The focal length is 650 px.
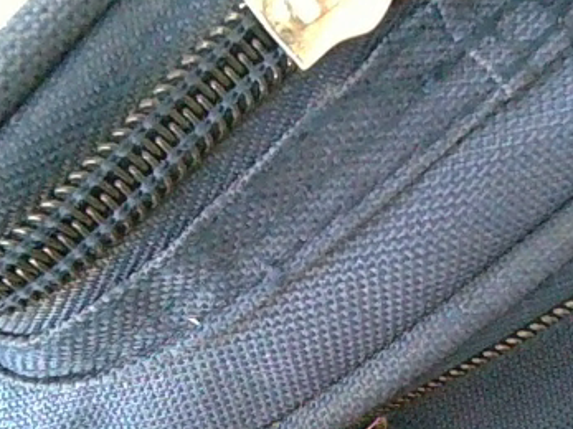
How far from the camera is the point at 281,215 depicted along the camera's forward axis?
0.07 m

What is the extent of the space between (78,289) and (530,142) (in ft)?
0.17

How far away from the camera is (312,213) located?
7.1 cm

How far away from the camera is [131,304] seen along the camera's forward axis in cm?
7.5

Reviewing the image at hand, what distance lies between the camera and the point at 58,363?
0.253 feet

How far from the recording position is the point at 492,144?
6.7 centimetres

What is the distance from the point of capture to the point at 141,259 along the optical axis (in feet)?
0.24

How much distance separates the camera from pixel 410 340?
0.07m

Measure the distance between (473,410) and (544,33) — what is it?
0.184 ft

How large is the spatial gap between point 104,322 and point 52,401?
1.2cm

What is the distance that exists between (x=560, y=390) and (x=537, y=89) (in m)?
0.05

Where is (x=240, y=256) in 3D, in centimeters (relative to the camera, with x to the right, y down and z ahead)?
(-0.5, 0.5, 7.3)

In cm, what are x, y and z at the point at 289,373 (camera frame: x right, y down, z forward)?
(0.0, 1.8, 7.4)

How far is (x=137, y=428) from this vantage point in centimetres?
7.6

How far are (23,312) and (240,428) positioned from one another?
0.091 ft

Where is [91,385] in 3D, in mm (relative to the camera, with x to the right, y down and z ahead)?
(-22, 20, 76)

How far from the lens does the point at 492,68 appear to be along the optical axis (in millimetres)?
66

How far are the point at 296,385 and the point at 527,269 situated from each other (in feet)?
0.10
